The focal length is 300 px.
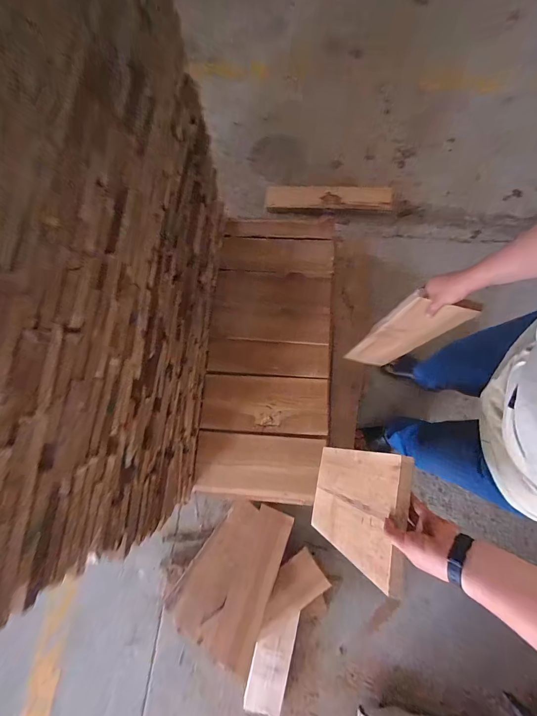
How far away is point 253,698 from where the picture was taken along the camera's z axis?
1071 mm

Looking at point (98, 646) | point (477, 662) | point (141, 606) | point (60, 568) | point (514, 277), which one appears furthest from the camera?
point (141, 606)

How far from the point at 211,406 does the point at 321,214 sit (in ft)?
3.645

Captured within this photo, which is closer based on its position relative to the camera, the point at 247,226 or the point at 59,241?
the point at 59,241

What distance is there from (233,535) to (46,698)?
3.839 feet

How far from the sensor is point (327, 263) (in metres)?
1.258

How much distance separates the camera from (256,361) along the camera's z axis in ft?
3.959

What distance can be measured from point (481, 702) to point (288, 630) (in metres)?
0.694

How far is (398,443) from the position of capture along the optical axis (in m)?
1.039

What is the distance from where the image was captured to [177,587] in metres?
1.142

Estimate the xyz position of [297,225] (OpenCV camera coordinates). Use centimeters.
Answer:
(12.7, -58.3, 131.8)

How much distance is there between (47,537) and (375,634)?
4.269 feet

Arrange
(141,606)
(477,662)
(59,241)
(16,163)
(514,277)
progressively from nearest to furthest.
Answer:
(16,163) < (59,241) < (514,277) < (477,662) < (141,606)

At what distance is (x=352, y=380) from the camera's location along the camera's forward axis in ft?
4.426

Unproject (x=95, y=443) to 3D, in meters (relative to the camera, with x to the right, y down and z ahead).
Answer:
(-0.300, 0.149, 0.520)

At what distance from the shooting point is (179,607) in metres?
1.110

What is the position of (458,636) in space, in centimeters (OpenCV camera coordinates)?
(70.3, 103.3, 111.3)

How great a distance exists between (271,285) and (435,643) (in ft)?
4.974

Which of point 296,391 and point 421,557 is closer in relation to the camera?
point 421,557

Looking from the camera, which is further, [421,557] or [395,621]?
[395,621]

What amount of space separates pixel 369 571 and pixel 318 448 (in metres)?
0.546

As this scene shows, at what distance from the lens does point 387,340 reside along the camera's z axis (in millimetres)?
928

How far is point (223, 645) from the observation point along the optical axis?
3.464 ft
